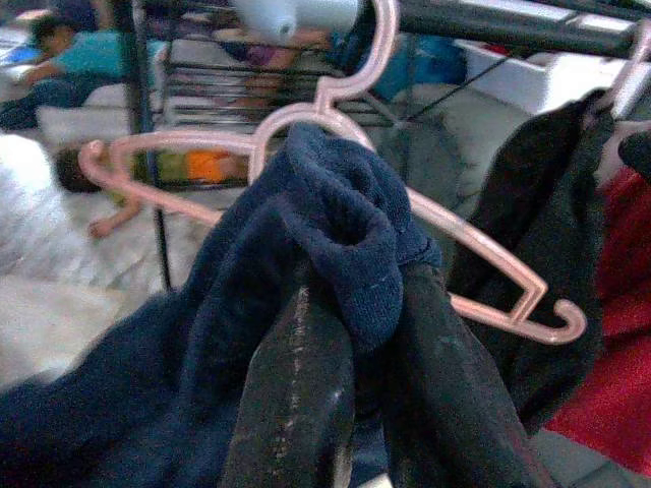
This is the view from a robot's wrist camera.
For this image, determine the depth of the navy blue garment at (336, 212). 2.9 in
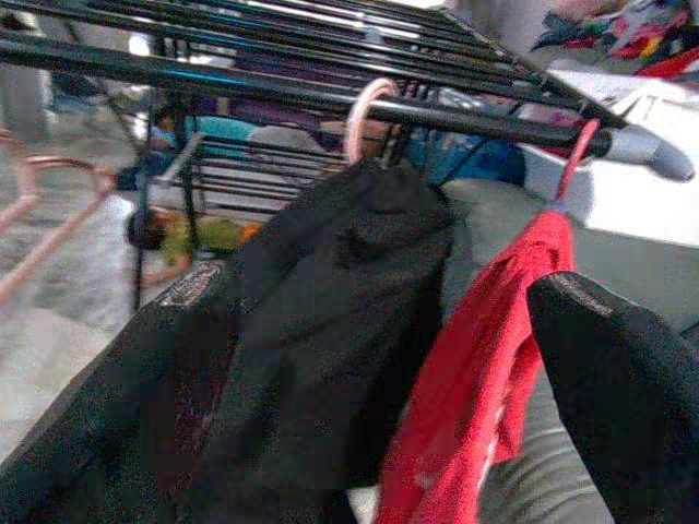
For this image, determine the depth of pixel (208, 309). 3.1 in
